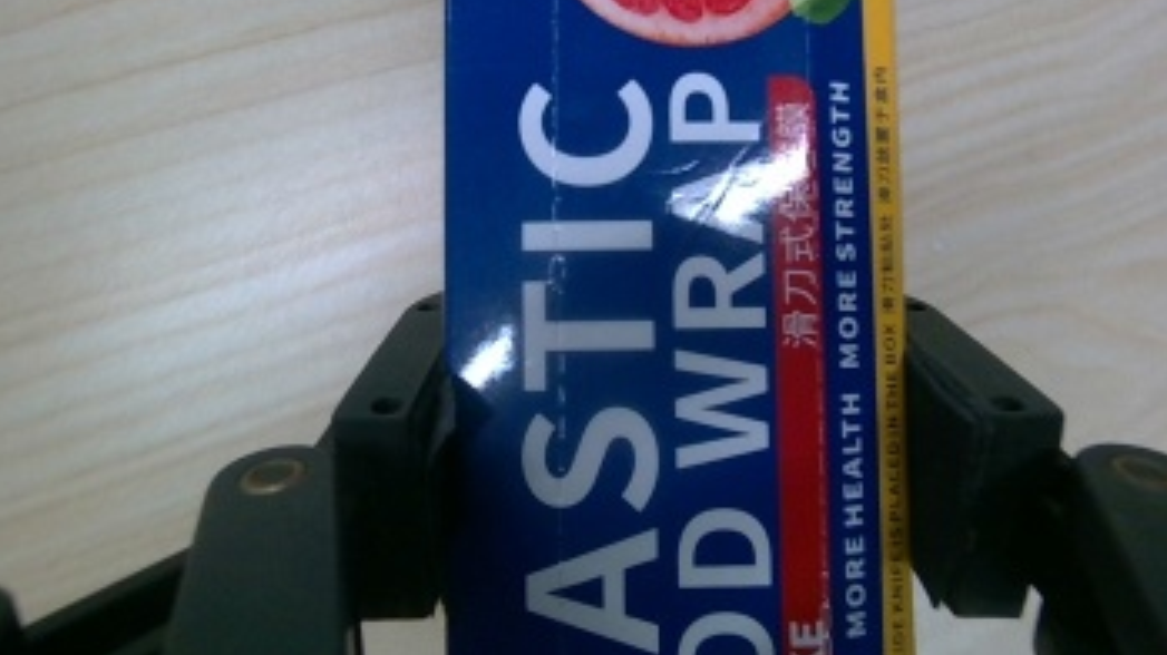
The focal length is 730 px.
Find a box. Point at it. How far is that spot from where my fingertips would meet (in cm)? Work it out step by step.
Where the fingertips would meet: at (657, 342), depth: about 11.4 cm
Box: at (680, 553), depth: about 8.1 cm
Ahead = object depth - fingertip depth = 8.1 - 11.4 = -3.3 cm
Right of the fingertips: about 0.0 cm
Down from the fingertips: about 2.1 cm
Straight-line distance = sqrt(ahead^2 + right^2 + down^2) = sqrt((-3.3)^2 + 0.0^2 + 2.1^2) = 3.9 cm
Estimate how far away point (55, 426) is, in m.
0.127
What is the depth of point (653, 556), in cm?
8.0
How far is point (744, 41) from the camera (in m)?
0.086
